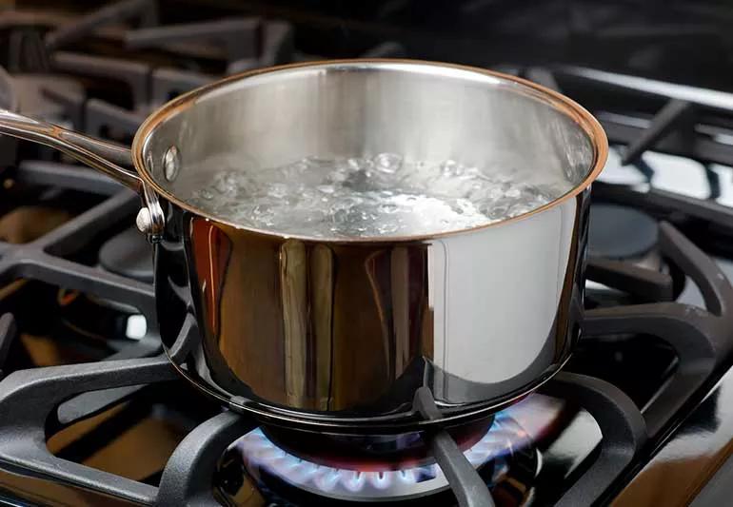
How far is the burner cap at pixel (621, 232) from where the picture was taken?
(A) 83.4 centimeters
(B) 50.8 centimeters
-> A
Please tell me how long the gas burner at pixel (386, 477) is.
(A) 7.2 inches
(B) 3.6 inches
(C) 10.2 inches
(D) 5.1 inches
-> D
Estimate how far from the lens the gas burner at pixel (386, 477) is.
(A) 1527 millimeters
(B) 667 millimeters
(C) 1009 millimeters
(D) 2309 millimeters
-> B
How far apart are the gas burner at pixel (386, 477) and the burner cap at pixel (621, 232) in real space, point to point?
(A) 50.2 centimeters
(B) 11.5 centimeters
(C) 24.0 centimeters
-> C
